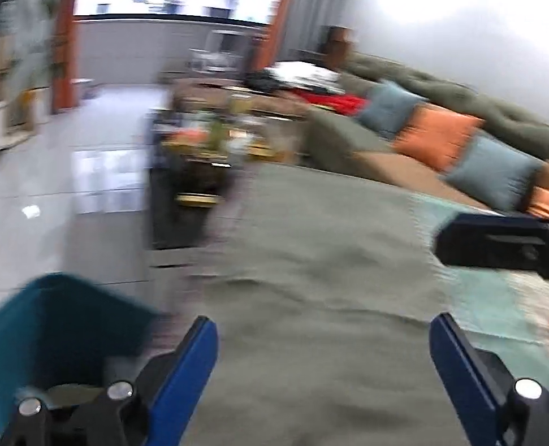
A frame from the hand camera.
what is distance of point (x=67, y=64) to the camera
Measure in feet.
8.7 feet
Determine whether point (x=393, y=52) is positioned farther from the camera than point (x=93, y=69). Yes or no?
no
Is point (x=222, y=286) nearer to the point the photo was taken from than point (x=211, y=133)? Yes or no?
yes
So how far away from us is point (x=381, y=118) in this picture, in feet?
7.0 feet
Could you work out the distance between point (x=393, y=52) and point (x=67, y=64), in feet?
10.0 feet
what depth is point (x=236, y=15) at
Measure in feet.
12.6 feet
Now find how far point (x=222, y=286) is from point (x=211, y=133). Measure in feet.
3.3 feet
